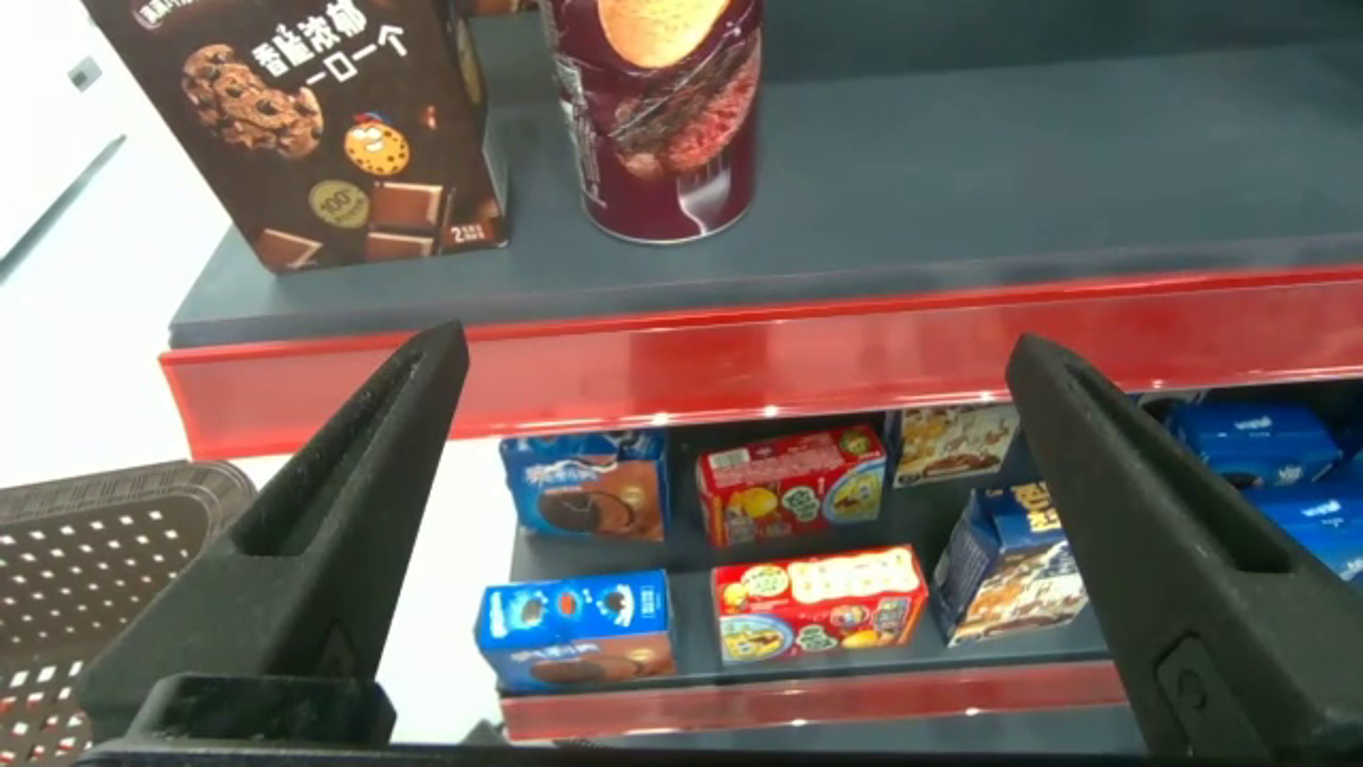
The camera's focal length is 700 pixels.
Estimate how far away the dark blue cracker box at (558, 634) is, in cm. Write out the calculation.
Actual size ~ 13.5 cm
Opposite edges: (478, 642), (669, 624)
Apparent size = sqrt((669 - 478)**2 + (642 - 624)**2) = 192 px
Distance = focal length * actual size / apparent size = 700 * 13.5 / 192 = 49.2 cm
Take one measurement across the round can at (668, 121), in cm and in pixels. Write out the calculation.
Actual size ~ 6.1 cm
Opposite edges: (567, 121), (754, 121)
Apparent size = 754 - 567 = 187 px
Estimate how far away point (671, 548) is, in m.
0.634
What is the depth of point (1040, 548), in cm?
45.8
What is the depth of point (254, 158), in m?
0.217
